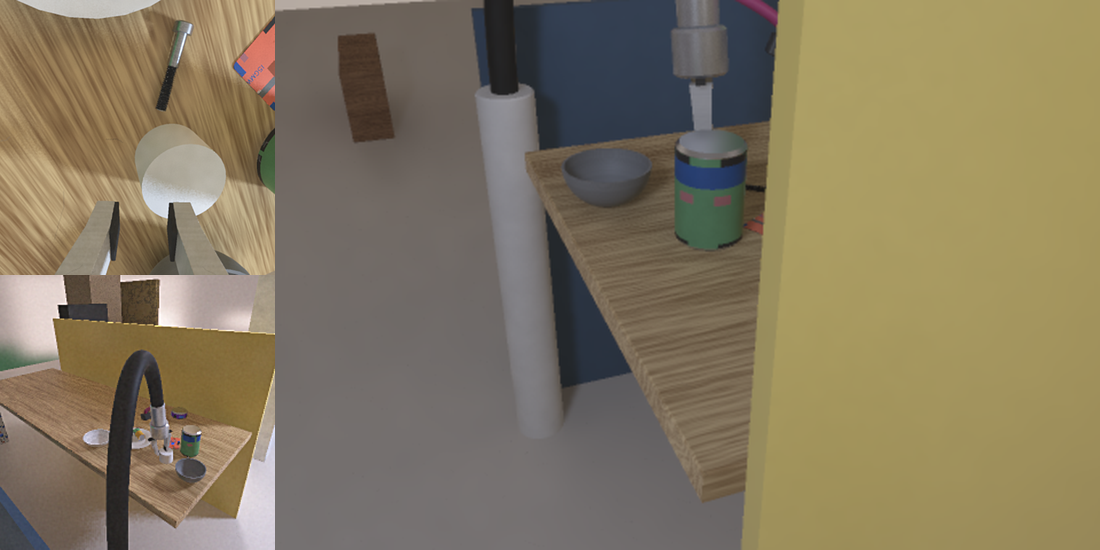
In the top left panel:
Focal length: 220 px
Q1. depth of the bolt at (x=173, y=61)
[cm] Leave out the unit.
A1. 13.7

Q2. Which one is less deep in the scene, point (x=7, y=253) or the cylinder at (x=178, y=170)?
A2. cylinder at (x=178, y=170)

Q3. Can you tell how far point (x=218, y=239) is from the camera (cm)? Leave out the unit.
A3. 21.0

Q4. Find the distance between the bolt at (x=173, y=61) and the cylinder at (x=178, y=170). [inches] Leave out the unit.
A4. 2.6

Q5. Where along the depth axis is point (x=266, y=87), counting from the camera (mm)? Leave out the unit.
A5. 160

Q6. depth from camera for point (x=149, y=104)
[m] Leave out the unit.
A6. 0.155

